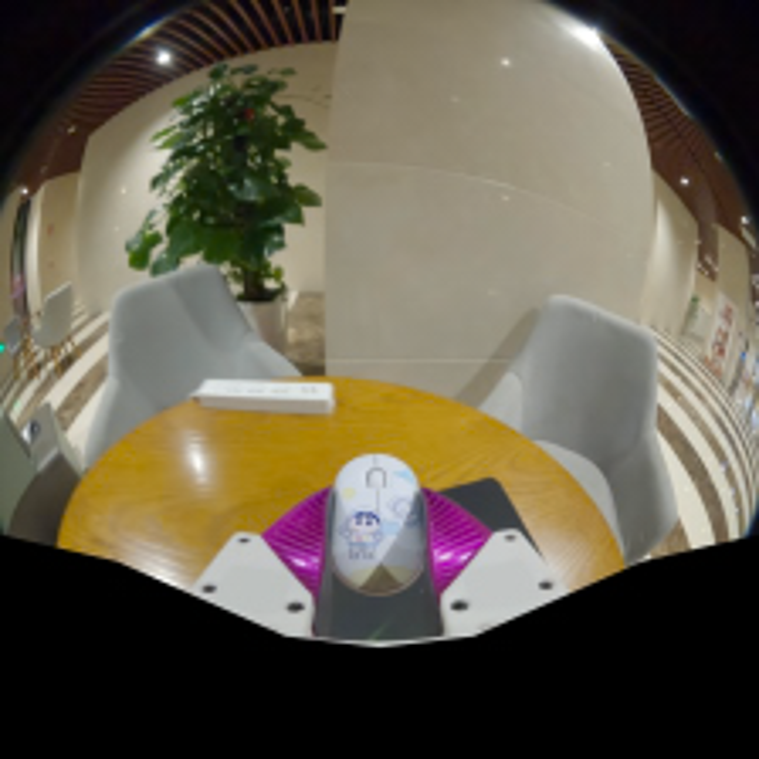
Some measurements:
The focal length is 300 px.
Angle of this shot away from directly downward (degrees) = 56
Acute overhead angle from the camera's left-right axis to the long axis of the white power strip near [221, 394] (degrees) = 2
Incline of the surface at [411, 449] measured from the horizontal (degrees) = 0
